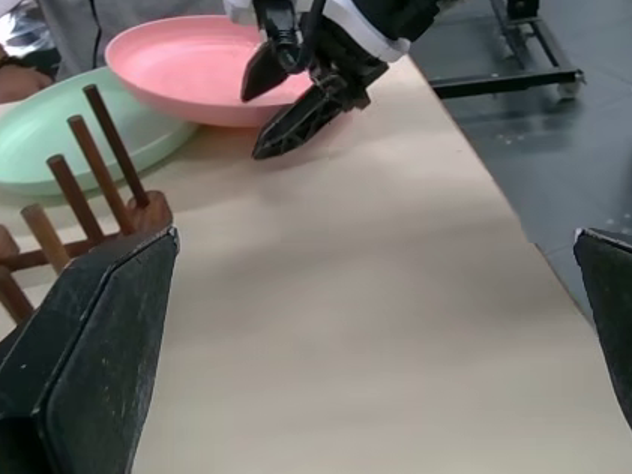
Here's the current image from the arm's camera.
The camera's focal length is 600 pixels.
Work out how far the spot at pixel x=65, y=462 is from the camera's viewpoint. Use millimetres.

64 millimetres

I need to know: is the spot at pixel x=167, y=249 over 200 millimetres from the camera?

no

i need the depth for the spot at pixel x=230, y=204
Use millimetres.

386 millimetres

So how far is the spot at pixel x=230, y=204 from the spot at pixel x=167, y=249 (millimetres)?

289 millimetres

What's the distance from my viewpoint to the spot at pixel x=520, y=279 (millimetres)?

286 millimetres

